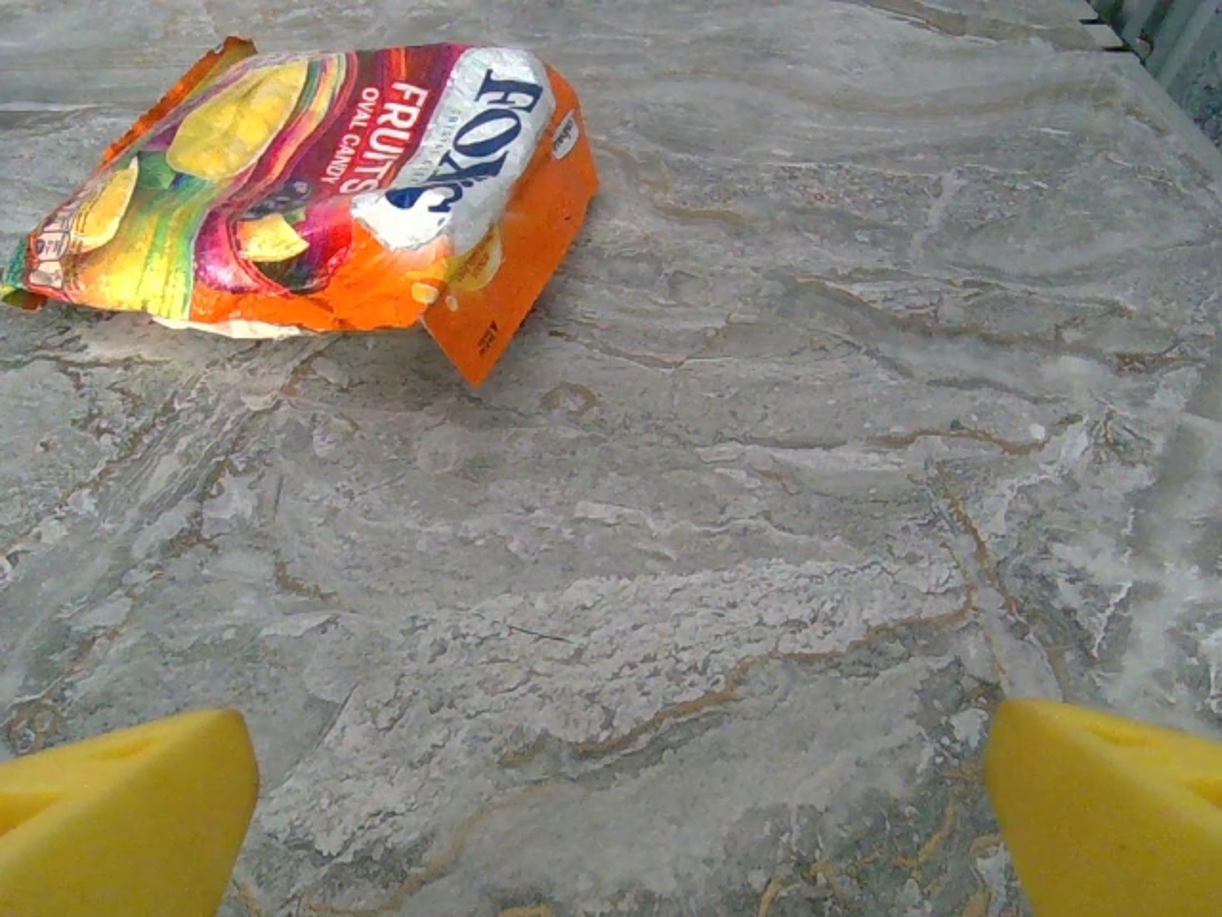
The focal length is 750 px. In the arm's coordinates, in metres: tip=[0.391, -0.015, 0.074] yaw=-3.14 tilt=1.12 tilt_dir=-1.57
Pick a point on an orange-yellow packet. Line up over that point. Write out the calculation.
Orange-yellow packet: at (308, 182)
Going straight down, the gripper lands at: (619, 842)
Gap right in the picture ≈ -0.084 m
Gap up in the picture ≈ 0.157 m
Picture right, in the arm's axes = (cos(yaw), sin(yaw)) = (cos(-3.14), sin(-3.14)) = (-1.000, -0.002)
Picture up, in the arm's axes = (-sin(yaw), cos(yaw)) = (0.002, -1.000)
Move = gap right * picture right + gap up * picture up = -0.084 * (-1.000, -0.002) + 0.157 * (0.002, -1.000) = (0.084, -0.157) m
Goal = tip + move = (0.391, -0.015) + (0.084, -0.157) = (0.475, -0.172) m
Length of the move = sqrt(0.084^2 + (-0.157)^2) = 0.178 m
Lined up before moving (within 0.02 m)? 0.178 >= 0.02, so no
